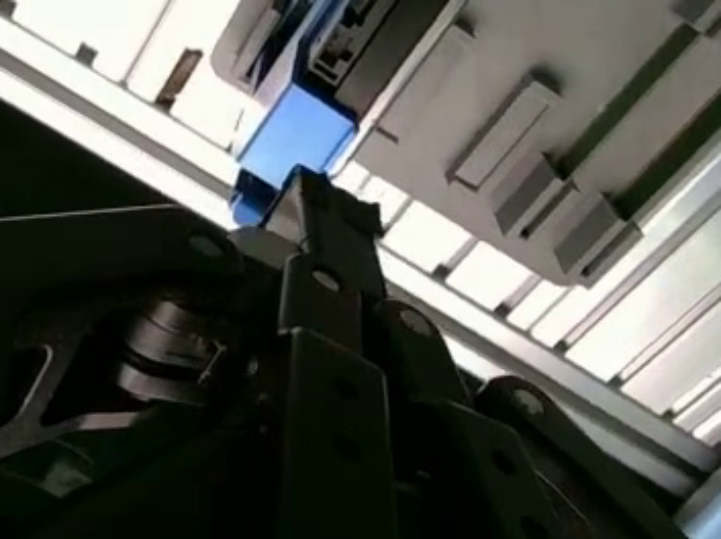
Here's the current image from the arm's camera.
pixel (419, 182) camera depth (m):
0.38
farther item, pixel (219, 21) vs pixel (427, 382):
pixel (219, 21)
d(pixel (219, 21), pixel (562, 393)) (m):
0.27
